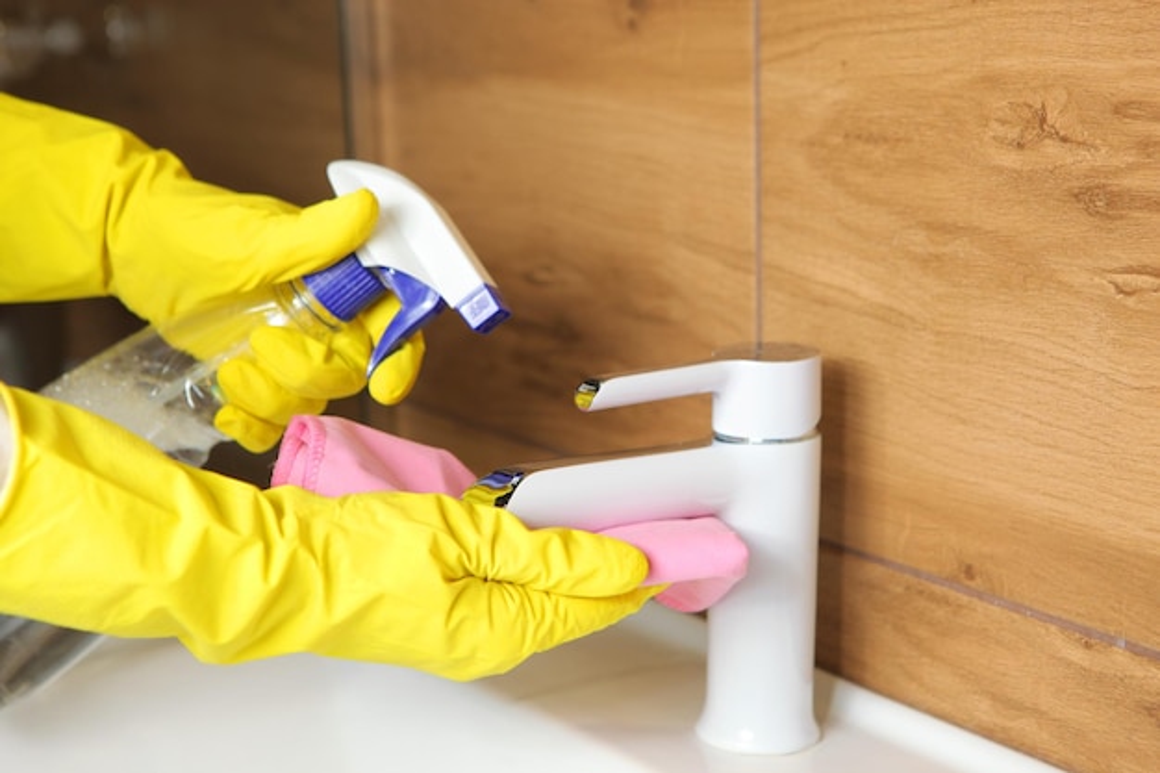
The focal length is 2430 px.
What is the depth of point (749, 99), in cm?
108.5
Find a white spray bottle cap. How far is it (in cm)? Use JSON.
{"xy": [417, 256], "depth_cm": 100.2}
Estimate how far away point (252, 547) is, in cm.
90.9
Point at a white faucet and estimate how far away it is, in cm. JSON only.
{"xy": [740, 497], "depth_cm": 101.7}
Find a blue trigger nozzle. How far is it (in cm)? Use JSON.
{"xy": [406, 314], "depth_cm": 101.7}
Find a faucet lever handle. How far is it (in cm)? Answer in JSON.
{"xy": [734, 388], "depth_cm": 100.4}
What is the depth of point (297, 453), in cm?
102.9
